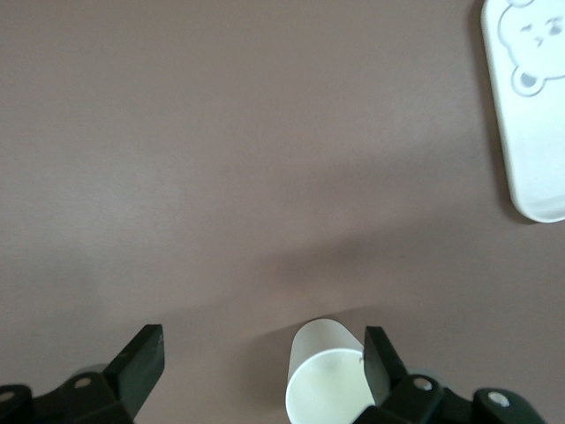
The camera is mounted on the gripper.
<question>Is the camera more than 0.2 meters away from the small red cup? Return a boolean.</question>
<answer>I can't answer that: there isn't a small red cup in the photo.</answer>
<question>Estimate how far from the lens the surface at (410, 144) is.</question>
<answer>0.314 meters or so.</answer>
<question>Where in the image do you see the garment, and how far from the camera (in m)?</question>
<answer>I can't find the garment in this picture.</answer>
